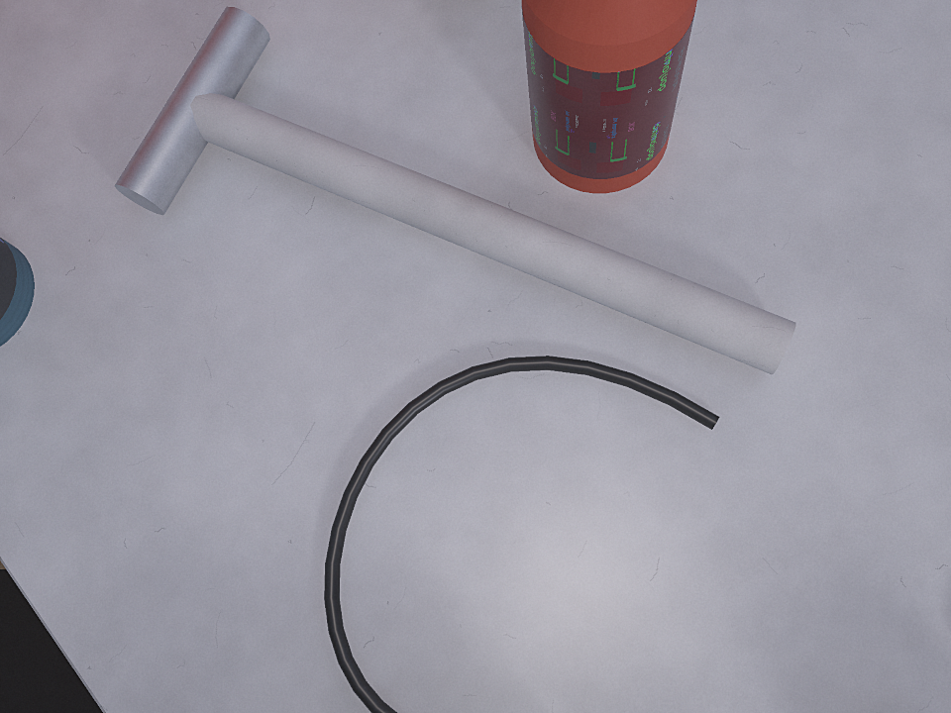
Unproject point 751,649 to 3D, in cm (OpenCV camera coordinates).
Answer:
(11.4, 12.1, 35.8)

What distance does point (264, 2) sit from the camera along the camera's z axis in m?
0.475

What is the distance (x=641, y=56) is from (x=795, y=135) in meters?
0.137

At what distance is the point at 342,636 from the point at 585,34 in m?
0.262

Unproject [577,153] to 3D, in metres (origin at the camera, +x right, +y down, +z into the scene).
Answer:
(0.046, -0.091, 0.389)

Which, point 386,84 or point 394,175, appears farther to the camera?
point 386,84

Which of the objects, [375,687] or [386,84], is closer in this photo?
[375,687]

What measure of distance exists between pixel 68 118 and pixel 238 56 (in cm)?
10.5

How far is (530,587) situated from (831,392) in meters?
0.159

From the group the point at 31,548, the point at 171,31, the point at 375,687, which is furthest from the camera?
the point at 171,31

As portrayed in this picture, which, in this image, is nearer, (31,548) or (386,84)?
(31,548)

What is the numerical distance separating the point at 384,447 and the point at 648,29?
0.678 feet

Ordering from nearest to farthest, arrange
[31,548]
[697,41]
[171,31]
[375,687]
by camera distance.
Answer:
[375,687] → [31,548] → [697,41] → [171,31]

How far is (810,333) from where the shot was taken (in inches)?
15.42

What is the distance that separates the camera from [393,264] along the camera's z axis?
42.3 centimetres

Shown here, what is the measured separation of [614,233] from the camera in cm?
41.5

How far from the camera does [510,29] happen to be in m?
0.453

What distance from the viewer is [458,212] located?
39.9cm

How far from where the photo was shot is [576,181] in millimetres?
415

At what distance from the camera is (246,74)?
0.450 meters

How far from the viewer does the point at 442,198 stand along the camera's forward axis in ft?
1.318

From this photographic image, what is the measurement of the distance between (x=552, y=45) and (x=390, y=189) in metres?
0.114

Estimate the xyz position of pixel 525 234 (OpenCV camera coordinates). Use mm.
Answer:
(23, -56, 392)
